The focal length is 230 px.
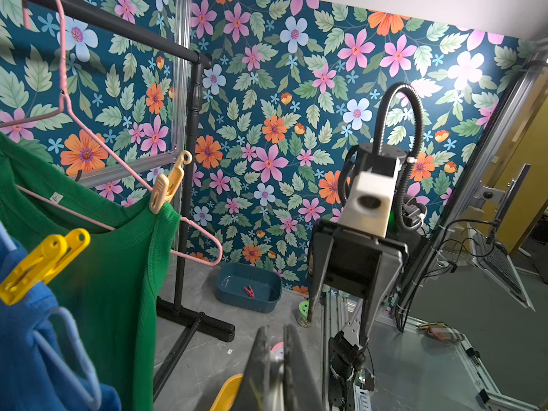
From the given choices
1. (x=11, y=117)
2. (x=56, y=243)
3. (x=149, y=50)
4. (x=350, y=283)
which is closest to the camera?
(x=56, y=243)

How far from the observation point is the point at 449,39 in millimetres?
648

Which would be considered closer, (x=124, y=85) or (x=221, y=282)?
(x=124, y=85)

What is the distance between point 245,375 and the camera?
6.7 cm

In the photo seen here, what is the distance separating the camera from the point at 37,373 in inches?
7.00

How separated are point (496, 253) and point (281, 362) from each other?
1.163m

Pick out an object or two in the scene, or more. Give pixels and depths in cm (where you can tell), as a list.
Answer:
- red clothespin (248, 291)
- pale yellow clothespin (165, 184): 23.9 cm

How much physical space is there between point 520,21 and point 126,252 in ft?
3.425

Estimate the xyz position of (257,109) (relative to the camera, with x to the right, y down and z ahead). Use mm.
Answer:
(-59, -323, 834)

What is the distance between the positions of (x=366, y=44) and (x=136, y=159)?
2.609ft

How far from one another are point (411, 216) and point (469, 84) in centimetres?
63.8

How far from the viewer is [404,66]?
694 millimetres

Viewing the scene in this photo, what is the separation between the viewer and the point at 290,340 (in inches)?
3.29

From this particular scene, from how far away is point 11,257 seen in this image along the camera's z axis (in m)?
0.150

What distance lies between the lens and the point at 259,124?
33.52 inches

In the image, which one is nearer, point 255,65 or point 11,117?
point 11,117

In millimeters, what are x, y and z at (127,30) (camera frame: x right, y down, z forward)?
(-194, -219, 314)

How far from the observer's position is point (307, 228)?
951 mm
